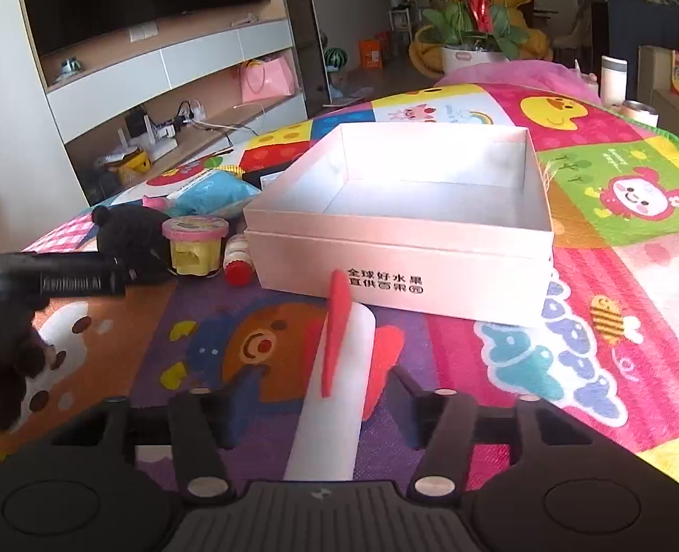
<question>How far away from the viewer does the point at [582, 56] sit? Answer in millimeters.</question>
<answer>The depth of the point at [582, 56] is 2590 millimeters.</answer>
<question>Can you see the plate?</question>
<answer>no</answer>
<question>How far does the play mat at pixel [626, 223] lie from the point of view of this shot? Answer in millimeters. Not visible? Then just say "null".</question>
<answer>The distance between the lens and the play mat at pixel [626, 223] is 306 millimeters.</answer>
<question>Locate a pink-lidded yellow tub with one point. Not visible? Then just say "null".</question>
<answer>[195, 244]</answer>
<question>Point to the TV shelf wall, then give the depth in millimeters. Not visible? Then just say "null".</question>
<answer>[168, 84], 1348 millimeters</answer>
